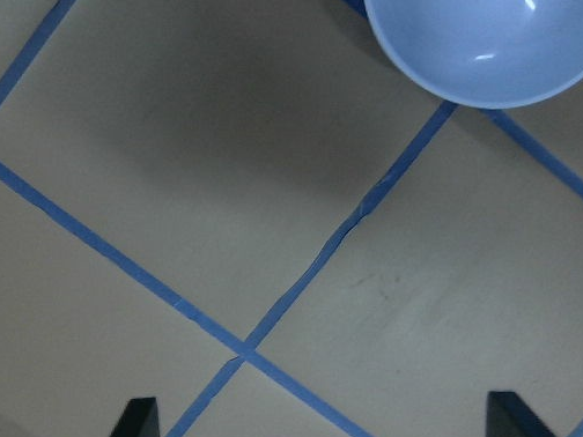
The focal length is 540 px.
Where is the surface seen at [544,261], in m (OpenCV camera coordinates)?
(0.170, 0.029, 0.366)

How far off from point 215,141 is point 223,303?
0.352ft

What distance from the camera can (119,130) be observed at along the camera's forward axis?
0.338m

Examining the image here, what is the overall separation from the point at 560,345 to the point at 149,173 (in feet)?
0.989

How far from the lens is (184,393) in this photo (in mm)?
365

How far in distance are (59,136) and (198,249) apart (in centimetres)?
11.3

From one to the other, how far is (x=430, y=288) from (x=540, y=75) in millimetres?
148

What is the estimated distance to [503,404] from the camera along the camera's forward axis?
0.137 meters

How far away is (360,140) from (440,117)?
0.053 meters

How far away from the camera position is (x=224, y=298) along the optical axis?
0.357 meters

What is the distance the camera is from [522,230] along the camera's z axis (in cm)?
36.2

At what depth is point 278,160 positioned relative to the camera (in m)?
0.346

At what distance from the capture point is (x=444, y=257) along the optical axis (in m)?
0.361

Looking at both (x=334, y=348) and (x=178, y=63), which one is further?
(x=334, y=348)

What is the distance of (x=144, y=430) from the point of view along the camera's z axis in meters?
0.130

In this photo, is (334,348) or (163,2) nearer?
(163,2)

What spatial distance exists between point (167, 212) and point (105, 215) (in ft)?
0.130

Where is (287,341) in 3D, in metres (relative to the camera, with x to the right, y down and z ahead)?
(-0.003, 0.083, 0.364)

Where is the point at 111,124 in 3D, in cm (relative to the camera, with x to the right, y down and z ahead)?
(-11.4, -6.0, 33.7)

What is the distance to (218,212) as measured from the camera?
0.349 metres
